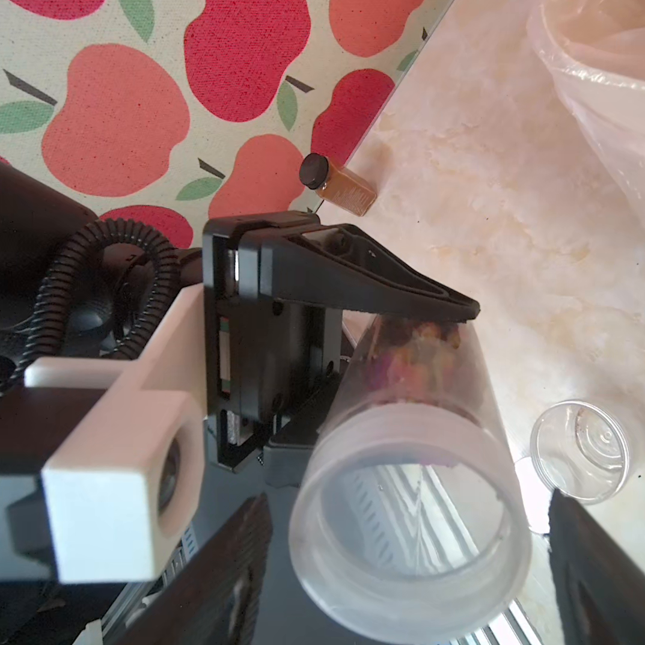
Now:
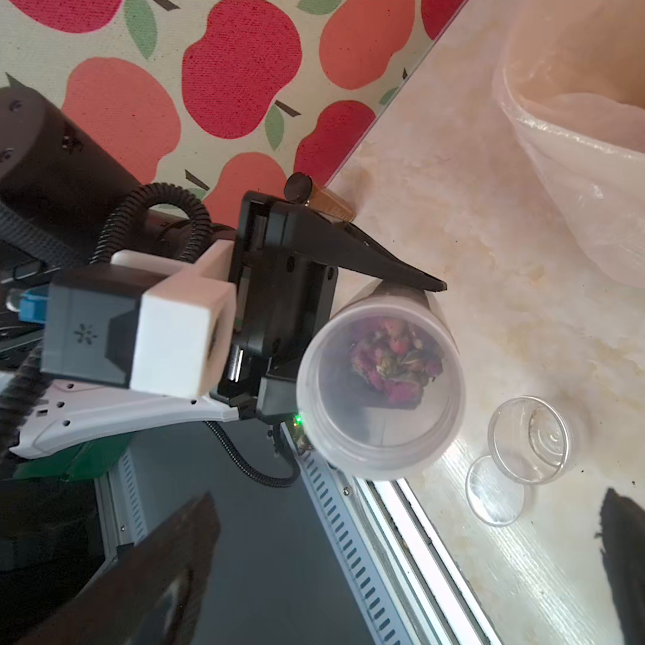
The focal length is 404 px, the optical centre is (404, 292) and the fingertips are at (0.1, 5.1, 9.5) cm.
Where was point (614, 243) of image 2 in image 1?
out of view
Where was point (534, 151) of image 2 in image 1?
[582, 111]
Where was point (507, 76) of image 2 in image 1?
[546, 14]
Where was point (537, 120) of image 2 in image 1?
[589, 69]
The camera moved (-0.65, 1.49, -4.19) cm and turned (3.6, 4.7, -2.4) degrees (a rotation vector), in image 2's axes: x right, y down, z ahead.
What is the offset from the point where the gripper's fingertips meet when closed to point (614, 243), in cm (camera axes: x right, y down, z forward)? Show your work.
In image 1: out of view, so can't triangulate
Depth by eye ≈ 22.1 cm
Right of the camera ≈ 11.5 cm
Down from the camera ≈ -2.5 cm
From the fingertips = (right, down, depth) - fingertips = (11.5, -2.5, 22.1) - (0.1, 5.1, 9.5) = (11.4, -7.6, 12.6) cm
Would the fingertips close on that exact spot? no
